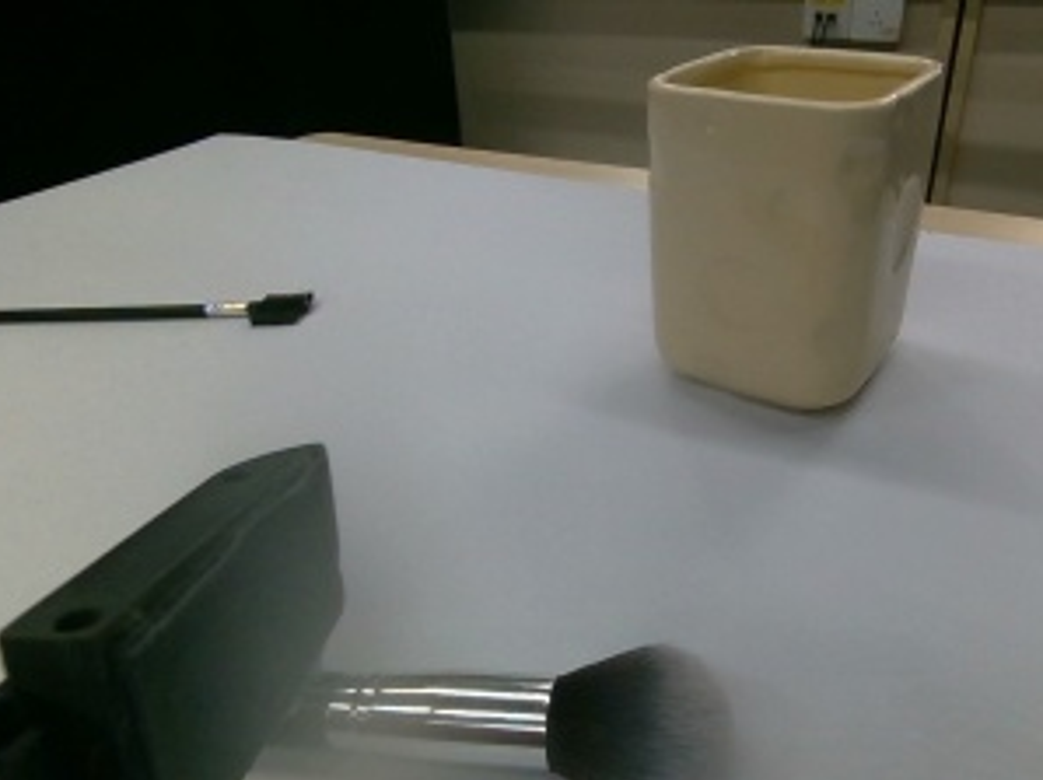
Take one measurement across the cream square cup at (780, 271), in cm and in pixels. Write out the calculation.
Physical span ≈ 13.4 cm
Edge pixels: (770, 404), (798, 48)
Span in the image = sqrt((798 - 770)^2 + (404 - 48)^2) = 357 px
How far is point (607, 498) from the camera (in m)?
0.243
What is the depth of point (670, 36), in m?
1.488
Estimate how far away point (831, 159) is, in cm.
21.8
